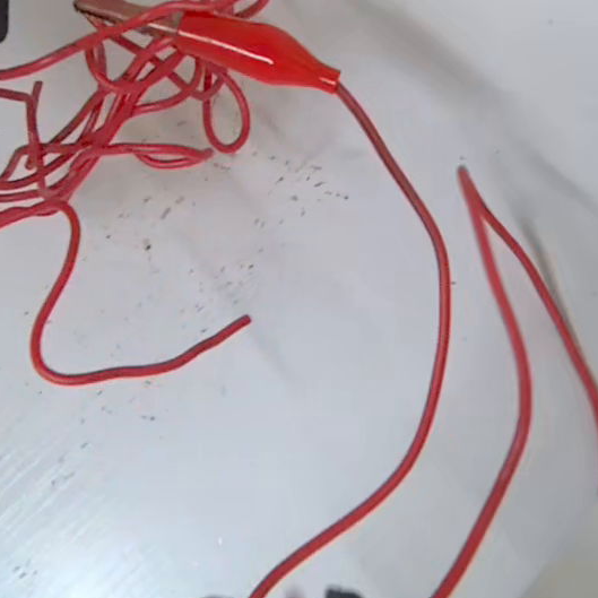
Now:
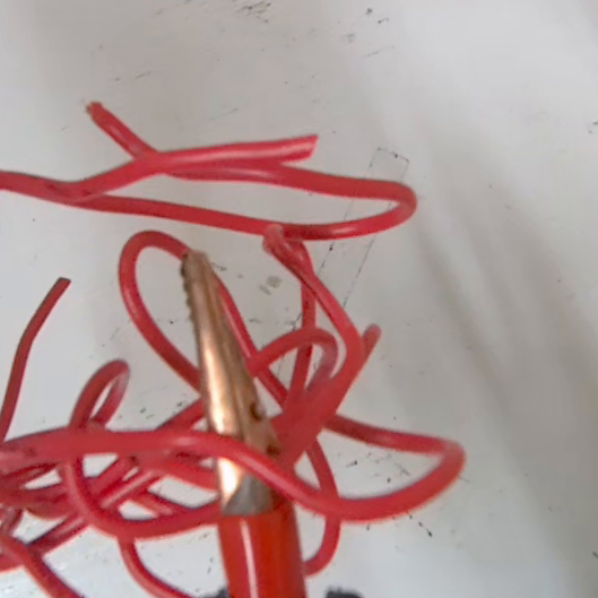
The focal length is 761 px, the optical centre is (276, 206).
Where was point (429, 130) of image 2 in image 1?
out of view
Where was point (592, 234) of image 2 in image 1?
out of view
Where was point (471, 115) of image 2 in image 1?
out of view
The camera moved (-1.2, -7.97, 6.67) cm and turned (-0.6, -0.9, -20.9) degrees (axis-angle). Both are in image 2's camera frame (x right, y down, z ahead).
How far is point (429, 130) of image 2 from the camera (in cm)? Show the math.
In image 1: out of view, so can't triangulate
Estimated depth ≈ 26.4 cm
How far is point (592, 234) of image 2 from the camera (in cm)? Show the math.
In image 1: out of view, so can't triangulate
Estimated depth ≈ 24.0 cm
